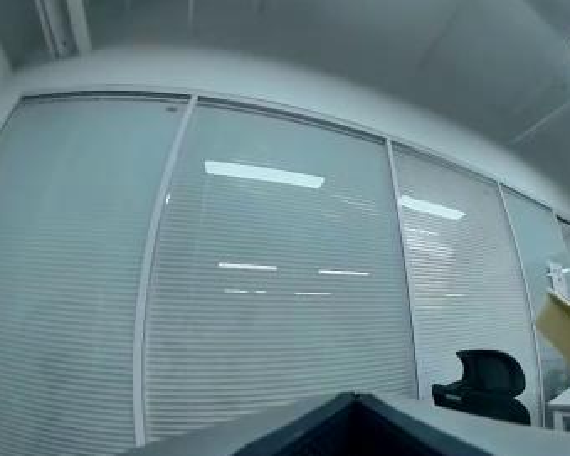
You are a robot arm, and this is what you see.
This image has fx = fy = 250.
- depth to the spot at column 258, row 172: 1.14 metres.
- the spot at column 438, row 125 to the spot at column 153, row 339 straight line: 2.10 metres.
- the spot at column 538, row 81 distance from viewpoint: 1.58 metres.
- estimated depth of the spot at column 459, row 91: 1.94 metres.
- distance camera to the spot at column 468, row 98: 1.95 metres.
- farther from lens, the spot at column 153, row 339 or the spot at column 438, row 125: The spot at column 438, row 125.
- estimated depth of the spot at column 190, row 332: 0.82 metres.
- true distance the spot at column 258, row 172 to the spot at column 459, row 91: 2.16 metres.
